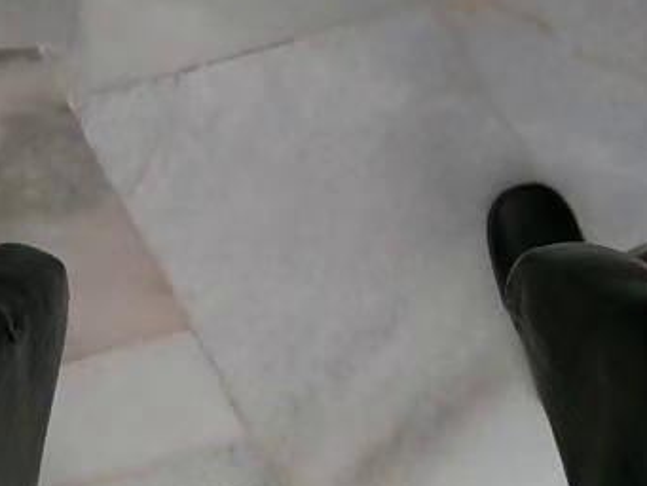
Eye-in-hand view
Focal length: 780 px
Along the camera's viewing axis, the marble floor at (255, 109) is 64.8 cm out.
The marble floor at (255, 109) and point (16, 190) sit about 23.8 cm from each other.
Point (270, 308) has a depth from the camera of 67.3 cm.
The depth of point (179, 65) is 65.0 cm.
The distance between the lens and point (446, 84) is 62.8 cm.
